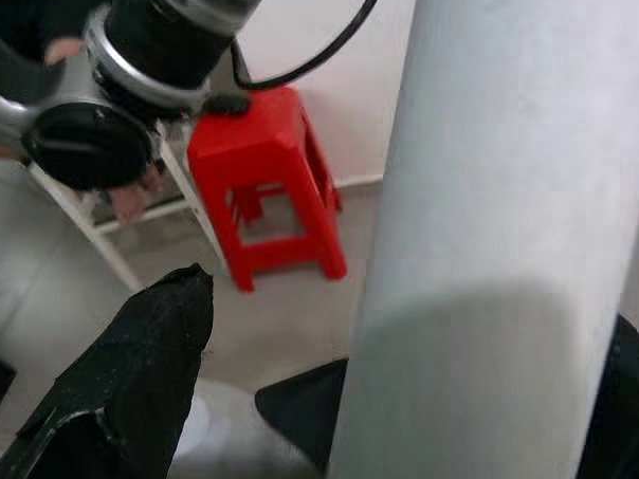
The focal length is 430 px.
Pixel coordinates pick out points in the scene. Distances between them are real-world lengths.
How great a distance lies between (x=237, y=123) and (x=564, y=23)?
1.03 metres

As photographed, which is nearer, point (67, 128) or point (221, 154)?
point (67, 128)

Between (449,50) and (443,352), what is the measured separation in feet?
0.15

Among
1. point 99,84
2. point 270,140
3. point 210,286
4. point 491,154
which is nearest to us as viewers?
point 491,154

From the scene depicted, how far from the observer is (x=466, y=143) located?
0.208ft

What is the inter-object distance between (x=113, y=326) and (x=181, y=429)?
2.6 centimetres

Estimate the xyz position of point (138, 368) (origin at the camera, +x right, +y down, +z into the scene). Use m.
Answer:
(-0.028, 0.020, 0.066)

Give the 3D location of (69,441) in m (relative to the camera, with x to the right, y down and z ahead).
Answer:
(-0.034, 0.027, 0.057)

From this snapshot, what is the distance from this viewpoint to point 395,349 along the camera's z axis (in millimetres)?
65

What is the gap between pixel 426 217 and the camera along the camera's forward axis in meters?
0.07

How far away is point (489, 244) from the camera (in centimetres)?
6.0

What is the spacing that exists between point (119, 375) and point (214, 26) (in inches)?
7.43

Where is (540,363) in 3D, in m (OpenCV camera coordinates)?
(0.030, 0.017, 0.058)

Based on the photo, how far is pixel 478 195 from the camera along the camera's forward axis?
61 mm

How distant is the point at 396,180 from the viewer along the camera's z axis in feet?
0.24

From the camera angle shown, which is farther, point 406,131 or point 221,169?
point 221,169

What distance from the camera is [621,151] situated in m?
0.06

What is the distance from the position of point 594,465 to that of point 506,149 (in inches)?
1.86

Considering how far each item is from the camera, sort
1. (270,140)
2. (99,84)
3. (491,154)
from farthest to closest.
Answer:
(270,140)
(99,84)
(491,154)

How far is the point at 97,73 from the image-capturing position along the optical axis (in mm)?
223

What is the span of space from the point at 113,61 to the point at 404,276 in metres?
0.21

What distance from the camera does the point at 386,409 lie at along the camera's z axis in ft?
0.21
